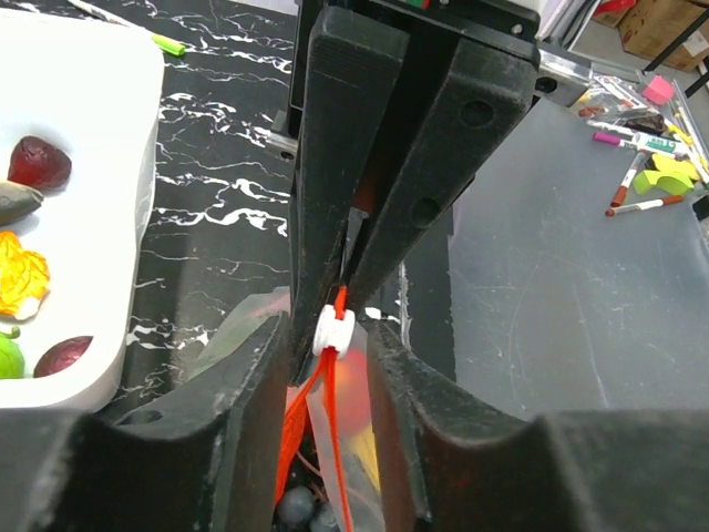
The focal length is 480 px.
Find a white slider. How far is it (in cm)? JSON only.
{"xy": [332, 329], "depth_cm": 15.3}
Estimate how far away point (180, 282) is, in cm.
45.4
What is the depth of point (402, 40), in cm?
10.9
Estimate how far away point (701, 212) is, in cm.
67.3
